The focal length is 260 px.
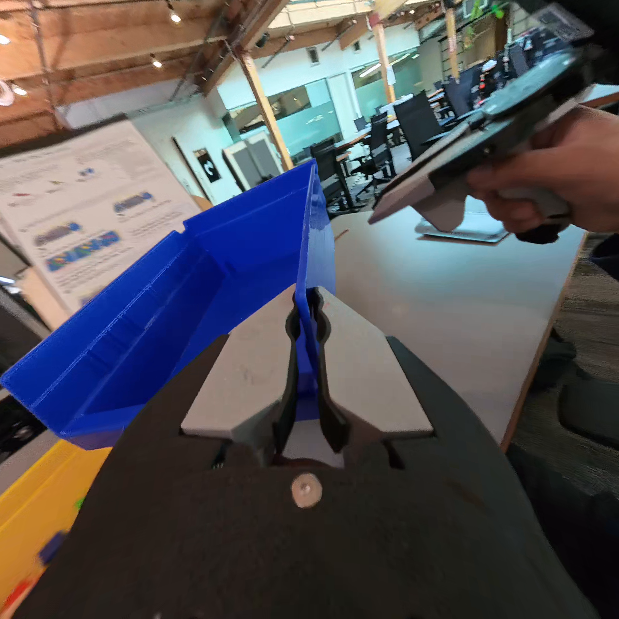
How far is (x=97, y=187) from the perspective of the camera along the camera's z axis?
0.492 m

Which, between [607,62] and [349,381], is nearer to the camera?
[349,381]

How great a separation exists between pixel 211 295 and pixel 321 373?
0.328 m

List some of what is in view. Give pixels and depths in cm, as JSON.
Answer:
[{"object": "grey table", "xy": [435, 318], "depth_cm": 40.0}, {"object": "blue box", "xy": [161, 318], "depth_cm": 28.3}, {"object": "yellow box", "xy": [36, 509], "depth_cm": 34.8}]

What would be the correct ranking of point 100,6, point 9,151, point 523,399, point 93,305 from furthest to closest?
point 100,6
point 9,151
point 523,399
point 93,305

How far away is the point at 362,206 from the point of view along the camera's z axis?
152.11 inches

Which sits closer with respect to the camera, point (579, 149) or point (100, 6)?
point (579, 149)

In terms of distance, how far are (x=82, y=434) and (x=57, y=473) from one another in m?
0.296

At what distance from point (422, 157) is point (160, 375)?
33.1cm

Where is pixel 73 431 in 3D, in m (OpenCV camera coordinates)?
(-0.165, 0.086, 0.182)

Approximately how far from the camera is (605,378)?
91.3 cm

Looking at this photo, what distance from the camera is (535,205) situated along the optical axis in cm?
20.0

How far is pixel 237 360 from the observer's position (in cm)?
8.5

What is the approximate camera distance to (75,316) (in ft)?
0.698

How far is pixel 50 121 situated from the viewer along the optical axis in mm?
4646

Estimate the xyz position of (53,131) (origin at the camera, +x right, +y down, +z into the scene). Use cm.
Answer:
(-470.7, -326.9, 476.7)

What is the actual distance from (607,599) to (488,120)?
1.339ft

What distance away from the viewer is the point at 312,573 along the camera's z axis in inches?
1.59
